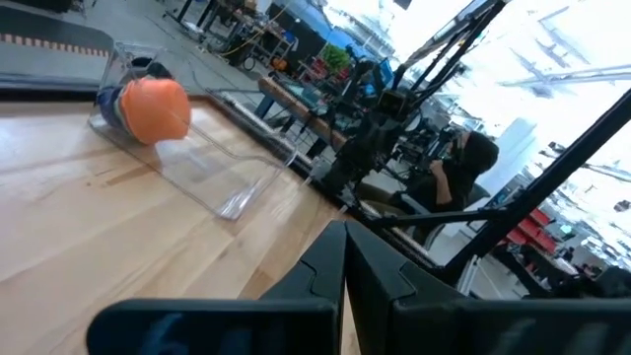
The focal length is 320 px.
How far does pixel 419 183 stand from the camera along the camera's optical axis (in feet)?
6.461

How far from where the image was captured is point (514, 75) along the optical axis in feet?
14.550

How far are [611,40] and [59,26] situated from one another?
16.549 feet

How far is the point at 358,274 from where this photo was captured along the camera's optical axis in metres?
0.083

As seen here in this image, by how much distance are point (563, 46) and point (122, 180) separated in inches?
182.83

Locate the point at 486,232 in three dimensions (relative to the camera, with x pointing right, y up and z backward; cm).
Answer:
(39.0, -12.0, -73.3)

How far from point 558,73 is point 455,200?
3268mm

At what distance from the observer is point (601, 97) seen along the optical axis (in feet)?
11.868

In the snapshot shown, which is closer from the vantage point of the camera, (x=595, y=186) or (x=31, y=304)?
(x=31, y=304)

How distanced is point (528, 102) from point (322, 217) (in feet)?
16.439

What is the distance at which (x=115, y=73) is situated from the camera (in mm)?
470

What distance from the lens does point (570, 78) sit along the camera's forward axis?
3762 millimetres

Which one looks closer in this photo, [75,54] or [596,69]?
[75,54]

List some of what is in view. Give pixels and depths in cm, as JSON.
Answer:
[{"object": "orange dome", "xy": [156, 109], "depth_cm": 39.7}, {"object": "person", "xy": [473, 163], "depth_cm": 185.9}]

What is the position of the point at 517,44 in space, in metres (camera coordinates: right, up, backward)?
(2.536, 1.717, -4.015)

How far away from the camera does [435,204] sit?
6.269ft

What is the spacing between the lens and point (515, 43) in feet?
13.212

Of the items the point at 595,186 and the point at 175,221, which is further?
the point at 595,186
